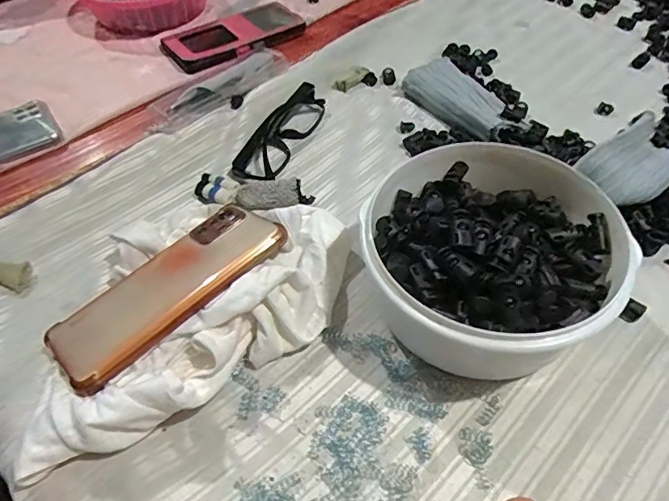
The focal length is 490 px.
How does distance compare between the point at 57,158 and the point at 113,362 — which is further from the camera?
the point at 57,158

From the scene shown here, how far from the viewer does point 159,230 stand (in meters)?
0.38

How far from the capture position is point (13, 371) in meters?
0.34

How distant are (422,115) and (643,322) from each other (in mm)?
276

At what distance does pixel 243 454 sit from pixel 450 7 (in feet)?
2.00

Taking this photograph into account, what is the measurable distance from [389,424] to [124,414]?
15.5 centimetres

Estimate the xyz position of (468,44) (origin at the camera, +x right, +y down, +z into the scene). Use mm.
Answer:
(157, -240, 569)

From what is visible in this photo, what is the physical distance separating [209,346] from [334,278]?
0.10 meters

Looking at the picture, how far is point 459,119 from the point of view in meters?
0.47

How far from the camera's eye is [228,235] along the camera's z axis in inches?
13.87

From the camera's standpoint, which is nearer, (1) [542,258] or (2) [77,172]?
(1) [542,258]

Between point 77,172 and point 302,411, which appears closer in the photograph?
point 302,411

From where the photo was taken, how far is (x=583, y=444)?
0.29 m

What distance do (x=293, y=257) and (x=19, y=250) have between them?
0.762 ft

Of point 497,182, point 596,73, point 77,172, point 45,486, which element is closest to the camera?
point 45,486

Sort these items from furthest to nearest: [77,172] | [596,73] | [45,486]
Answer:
[596,73], [77,172], [45,486]

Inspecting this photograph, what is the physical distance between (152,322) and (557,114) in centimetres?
43.0

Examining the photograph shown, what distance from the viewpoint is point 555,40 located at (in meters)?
0.59

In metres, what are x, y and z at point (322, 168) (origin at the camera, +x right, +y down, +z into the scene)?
(-0.011, -0.077, 0.455)

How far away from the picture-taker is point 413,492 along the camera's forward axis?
278mm

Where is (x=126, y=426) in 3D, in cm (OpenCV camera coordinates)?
(-11.8, 10.0, 27.8)

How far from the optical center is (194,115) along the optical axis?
1.611 ft

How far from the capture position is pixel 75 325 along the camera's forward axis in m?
0.33
